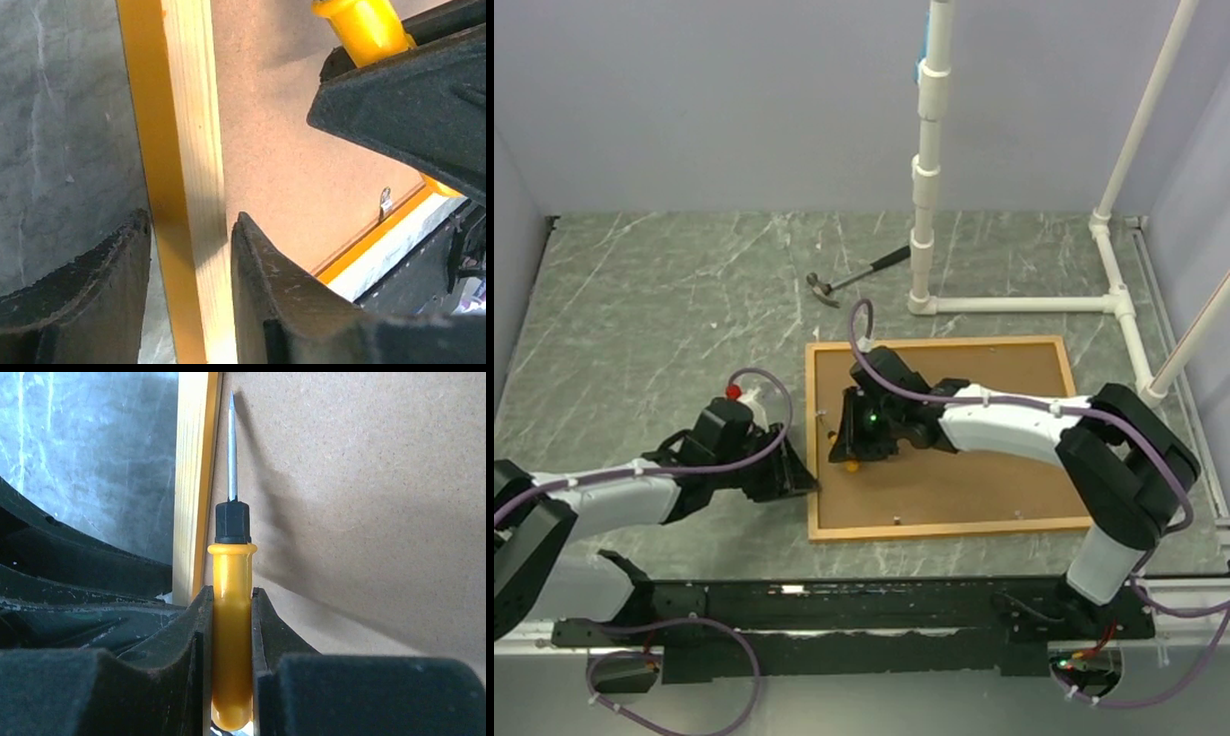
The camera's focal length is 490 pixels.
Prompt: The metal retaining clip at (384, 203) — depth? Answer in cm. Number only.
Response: 25.8

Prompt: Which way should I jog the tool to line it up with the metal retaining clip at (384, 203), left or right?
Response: right

